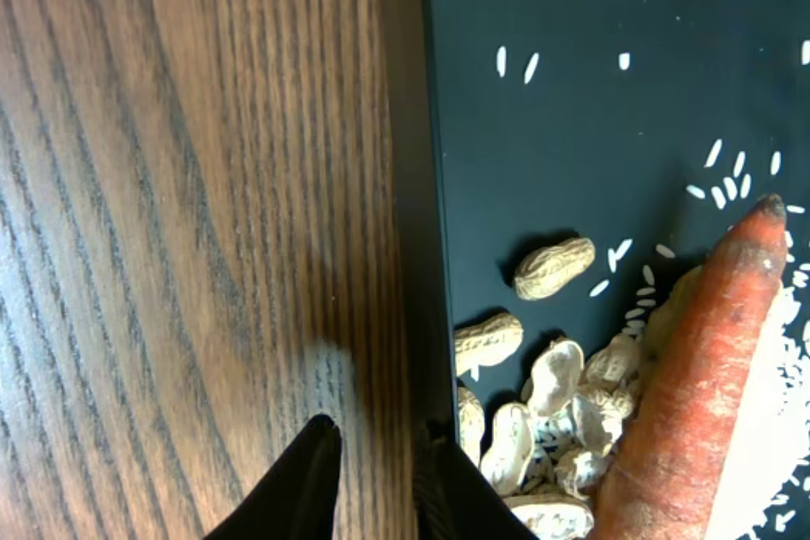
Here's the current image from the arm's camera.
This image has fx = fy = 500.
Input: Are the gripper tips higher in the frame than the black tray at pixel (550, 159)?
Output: no
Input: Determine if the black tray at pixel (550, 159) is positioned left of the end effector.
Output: no
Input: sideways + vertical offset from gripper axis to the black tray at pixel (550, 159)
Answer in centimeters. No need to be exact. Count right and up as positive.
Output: 4, 4
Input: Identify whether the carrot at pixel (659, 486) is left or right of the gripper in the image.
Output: right
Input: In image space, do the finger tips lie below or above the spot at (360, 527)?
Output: above
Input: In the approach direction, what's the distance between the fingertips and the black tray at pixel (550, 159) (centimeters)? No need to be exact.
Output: 6
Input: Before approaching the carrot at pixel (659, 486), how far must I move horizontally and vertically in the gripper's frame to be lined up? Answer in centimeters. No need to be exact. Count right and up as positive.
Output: 7, -3
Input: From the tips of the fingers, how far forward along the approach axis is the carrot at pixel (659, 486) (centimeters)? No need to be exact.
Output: 2
